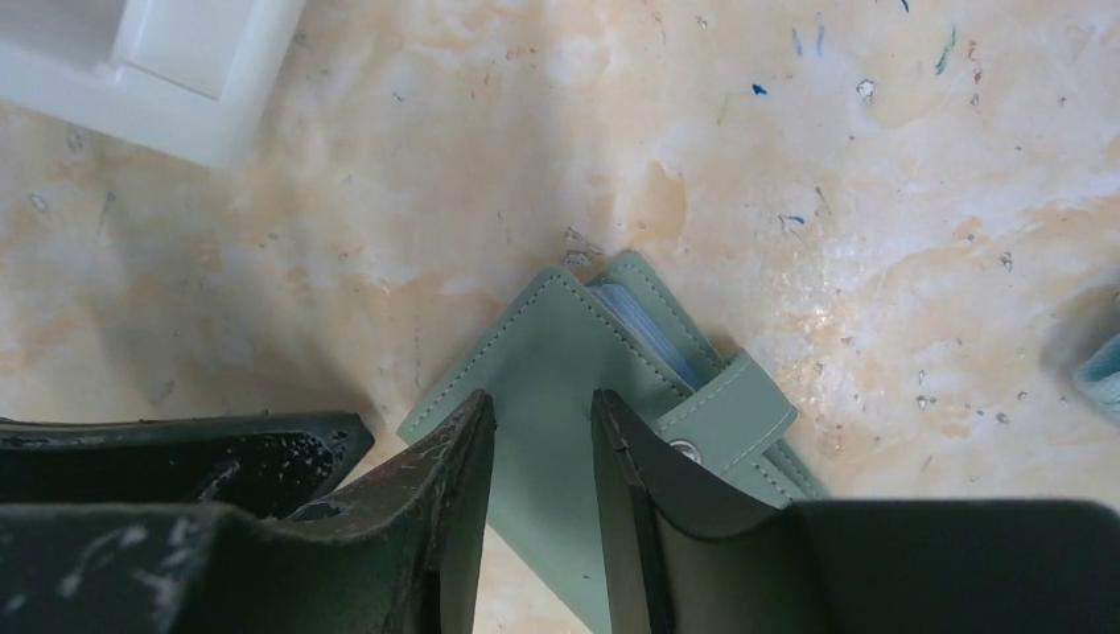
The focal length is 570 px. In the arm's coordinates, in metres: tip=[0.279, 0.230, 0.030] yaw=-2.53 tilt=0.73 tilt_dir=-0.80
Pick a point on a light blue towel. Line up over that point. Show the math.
Light blue towel: at (1094, 375)
Where the gripper would land: (547, 396)
Error right in the picture ≈ 0.135 m
Error up in the picture ≈ 0.009 m
Picture right, in the arm's axes = (cos(yaw), sin(yaw)) = (cos(-2.53), sin(-2.53)) = (-0.819, -0.574)
Picture up, in the arm's axes = (-sin(yaw), cos(yaw)) = (0.574, -0.819)
Move = error right × picture right + error up × picture up = 0.135 × (-0.819, -0.574) + 0.009 × (0.574, -0.819) = (-0.105, -0.085) m
Target = tip + move = (0.279, 0.230) + (-0.105, -0.085) = (0.174, 0.145) m
Distance to move = √((-0.105)² + (-0.085)²) = 0.135 m
Lined up before moving (within 0.02 m)? 0.135 ≥ 0.02, so no
